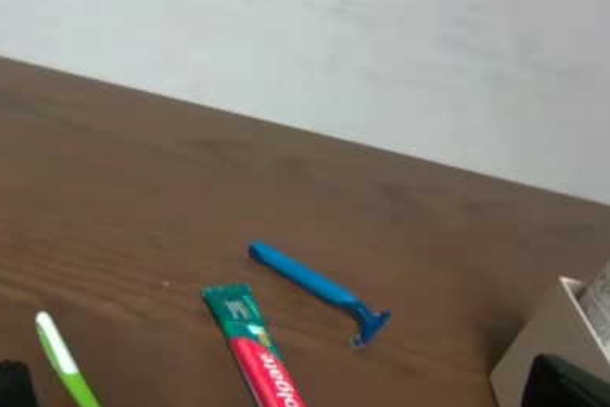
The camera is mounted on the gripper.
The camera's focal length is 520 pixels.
Right or left: which way to slide the gripper toward the tube located at [229, 298]?
Answer: left
if the hand moves 40 centimeters straight ahead, does it still fall short of the tube located at [229, 298]
Answer: no
